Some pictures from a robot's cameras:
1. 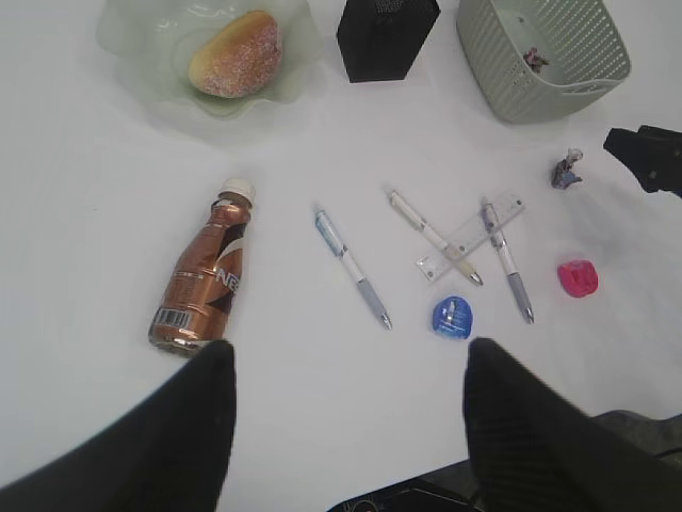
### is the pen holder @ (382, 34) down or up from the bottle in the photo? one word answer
up

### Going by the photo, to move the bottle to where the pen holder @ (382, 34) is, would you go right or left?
right

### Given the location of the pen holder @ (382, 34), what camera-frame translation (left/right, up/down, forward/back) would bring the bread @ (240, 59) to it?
5.6 inches right, 1.4 inches up and 1.2 inches forward

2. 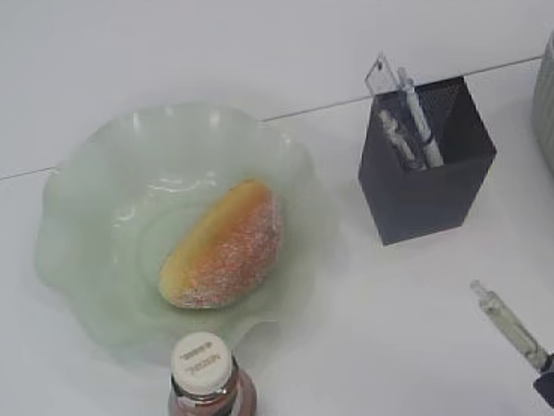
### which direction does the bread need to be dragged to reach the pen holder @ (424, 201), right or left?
right

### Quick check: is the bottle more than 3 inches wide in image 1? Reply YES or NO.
NO

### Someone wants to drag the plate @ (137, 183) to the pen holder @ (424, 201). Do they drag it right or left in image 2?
right

